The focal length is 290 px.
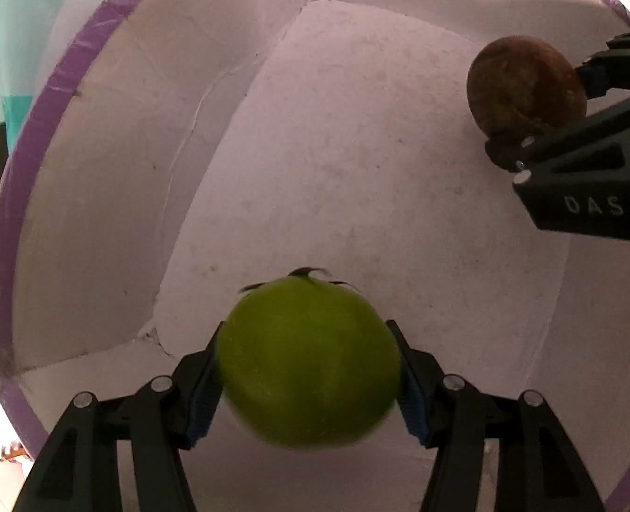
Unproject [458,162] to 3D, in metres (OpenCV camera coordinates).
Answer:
(0.097, -0.063, 0.170)

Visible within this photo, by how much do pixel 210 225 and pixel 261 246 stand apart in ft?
0.129

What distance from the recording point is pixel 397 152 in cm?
17.5

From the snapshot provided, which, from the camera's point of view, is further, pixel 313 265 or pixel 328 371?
pixel 313 265

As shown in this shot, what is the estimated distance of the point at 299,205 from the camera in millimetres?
178

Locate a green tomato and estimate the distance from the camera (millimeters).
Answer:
[308, 362], 75 millimeters

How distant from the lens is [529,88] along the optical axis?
7.3cm

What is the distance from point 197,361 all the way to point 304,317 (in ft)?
0.140

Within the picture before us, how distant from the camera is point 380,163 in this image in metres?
0.175

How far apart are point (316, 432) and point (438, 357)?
11.9 cm

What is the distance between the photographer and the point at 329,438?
74mm

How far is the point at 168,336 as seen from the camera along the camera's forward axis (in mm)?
180

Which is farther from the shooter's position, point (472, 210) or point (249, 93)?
point (249, 93)

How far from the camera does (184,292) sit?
18.1 cm

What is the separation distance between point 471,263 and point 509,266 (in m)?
0.031

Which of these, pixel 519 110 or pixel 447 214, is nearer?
pixel 519 110

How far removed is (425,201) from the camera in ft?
0.559

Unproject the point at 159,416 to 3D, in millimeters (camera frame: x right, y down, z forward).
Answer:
(-40, 42, 59)
